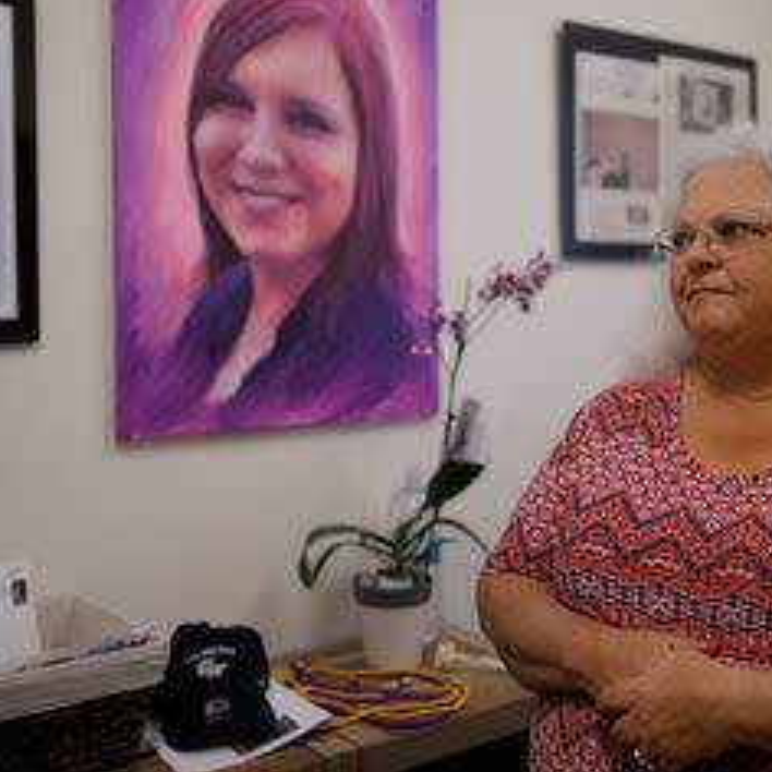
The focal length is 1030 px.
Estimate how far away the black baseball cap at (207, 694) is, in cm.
151.8
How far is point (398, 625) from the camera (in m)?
1.806
